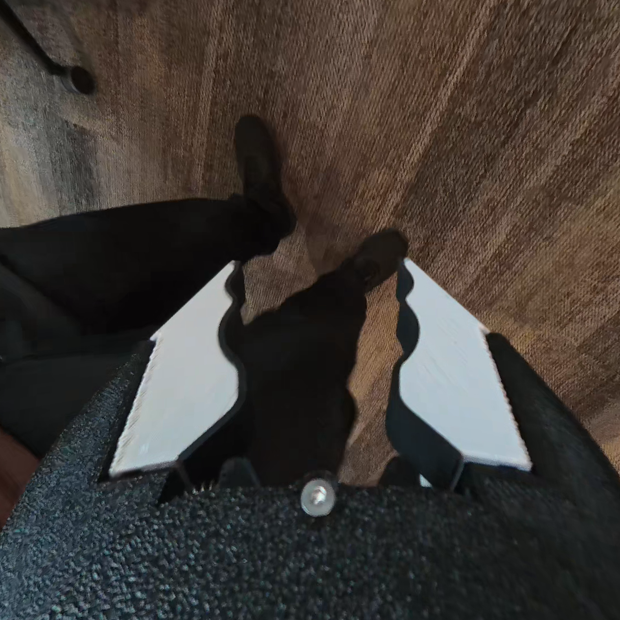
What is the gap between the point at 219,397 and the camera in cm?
7.5

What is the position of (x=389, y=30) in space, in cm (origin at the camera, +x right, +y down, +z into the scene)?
(15.2, -53.1, 56.7)

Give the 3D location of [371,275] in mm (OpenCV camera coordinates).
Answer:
(150, -87, 755)

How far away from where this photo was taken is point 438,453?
6.5 centimetres

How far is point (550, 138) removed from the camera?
57.6cm

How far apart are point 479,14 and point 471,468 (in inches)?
30.00

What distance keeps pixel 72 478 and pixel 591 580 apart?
8.6 cm

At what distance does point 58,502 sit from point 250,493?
0.110 ft

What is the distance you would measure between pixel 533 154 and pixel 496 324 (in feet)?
1.349

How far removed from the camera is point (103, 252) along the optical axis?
0.400 meters

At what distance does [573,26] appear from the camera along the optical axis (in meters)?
0.489

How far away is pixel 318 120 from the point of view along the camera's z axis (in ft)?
2.253

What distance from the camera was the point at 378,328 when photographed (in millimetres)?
936

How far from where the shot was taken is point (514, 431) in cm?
6.6

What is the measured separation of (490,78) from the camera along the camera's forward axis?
557 millimetres

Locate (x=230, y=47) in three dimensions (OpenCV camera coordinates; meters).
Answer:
(-0.170, -0.571, 0.664)

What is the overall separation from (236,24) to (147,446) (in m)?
0.859

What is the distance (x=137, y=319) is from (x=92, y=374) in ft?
0.506
